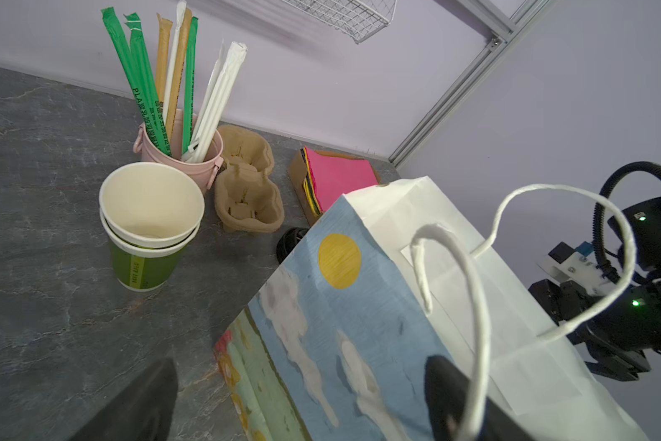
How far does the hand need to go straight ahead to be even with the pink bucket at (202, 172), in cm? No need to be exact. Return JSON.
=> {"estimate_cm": 27}
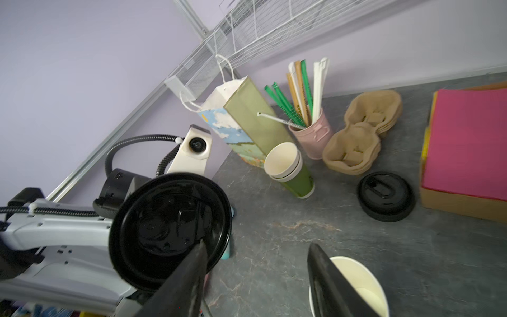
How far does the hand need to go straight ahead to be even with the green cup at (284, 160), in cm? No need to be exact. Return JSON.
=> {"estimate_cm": 30}
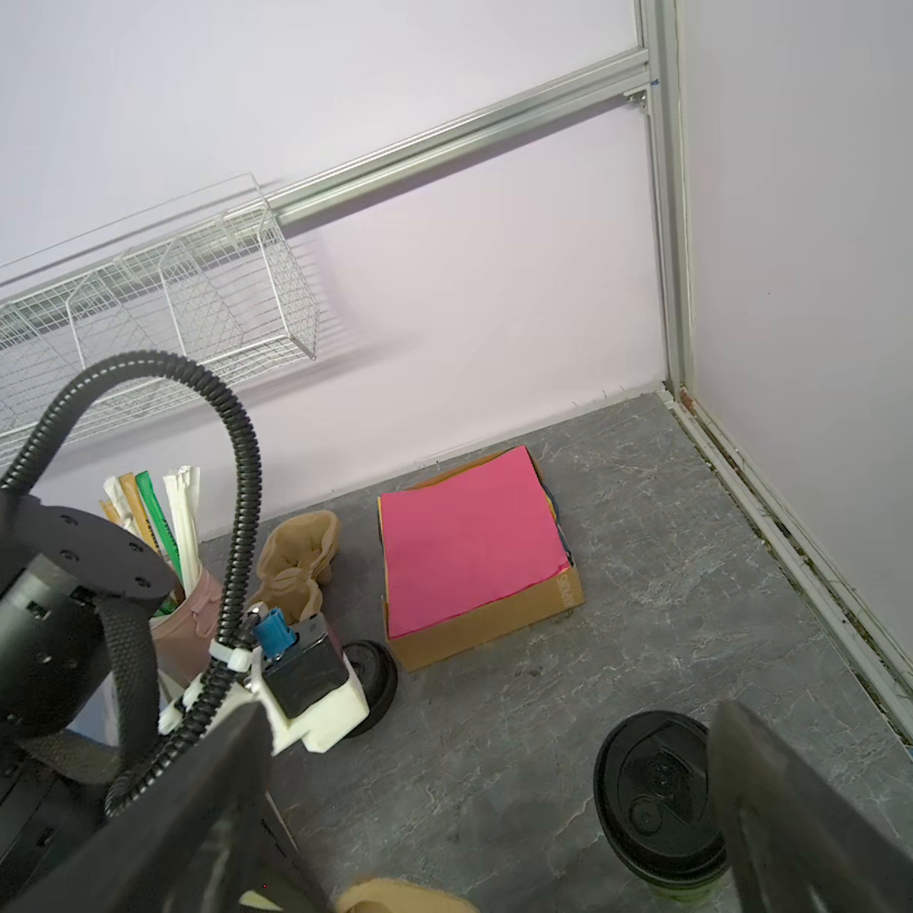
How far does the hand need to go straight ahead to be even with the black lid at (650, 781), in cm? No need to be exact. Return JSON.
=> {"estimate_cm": 13}
